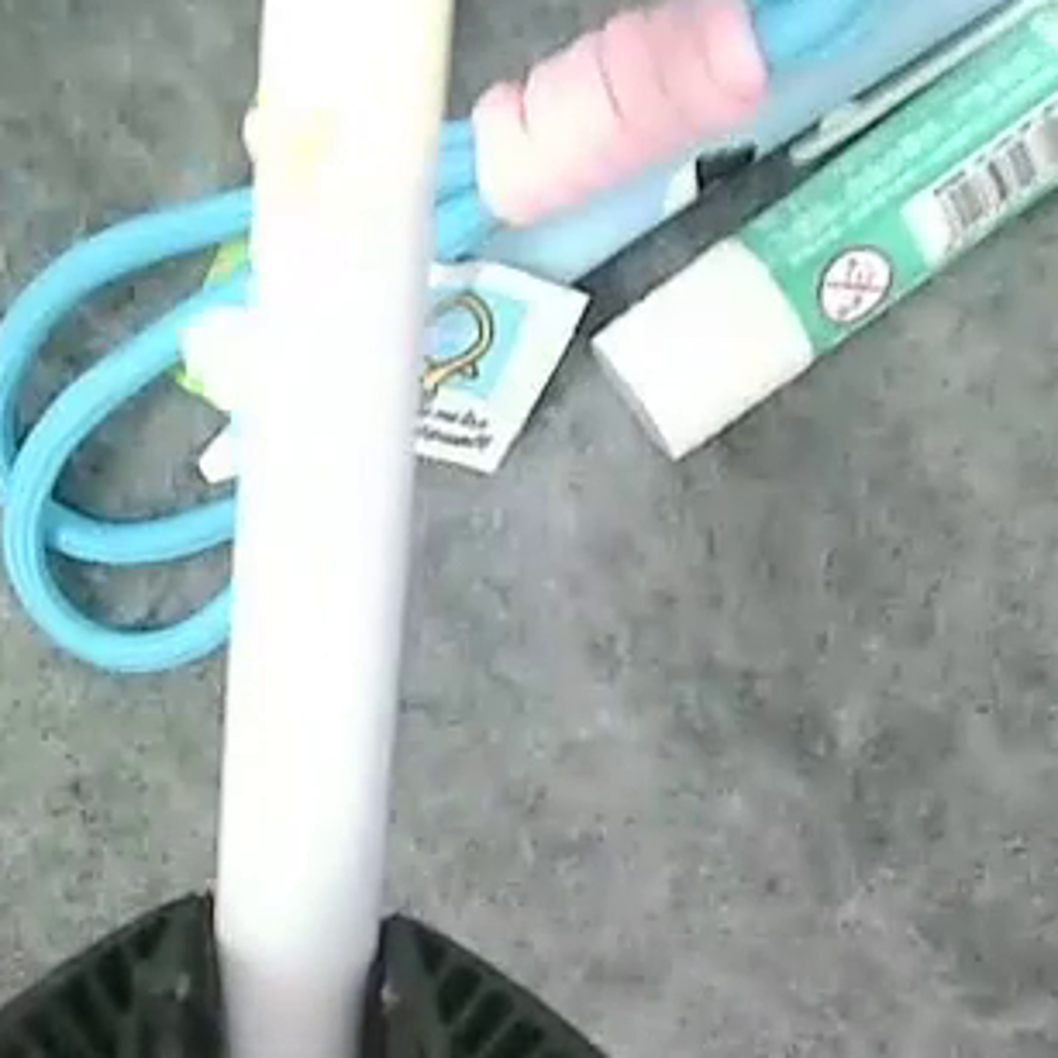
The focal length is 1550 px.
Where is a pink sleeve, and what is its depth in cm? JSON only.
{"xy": [615, 91], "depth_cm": 16.1}
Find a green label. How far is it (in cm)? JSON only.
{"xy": [904, 215], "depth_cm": 19.1}
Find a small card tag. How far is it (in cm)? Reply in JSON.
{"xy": [463, 367], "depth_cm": 20.3}
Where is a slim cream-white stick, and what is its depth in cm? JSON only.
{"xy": [339, 408], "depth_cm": 11.4}
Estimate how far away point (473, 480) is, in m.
0.216
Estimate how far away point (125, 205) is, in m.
0.203
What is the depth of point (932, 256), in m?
0.194
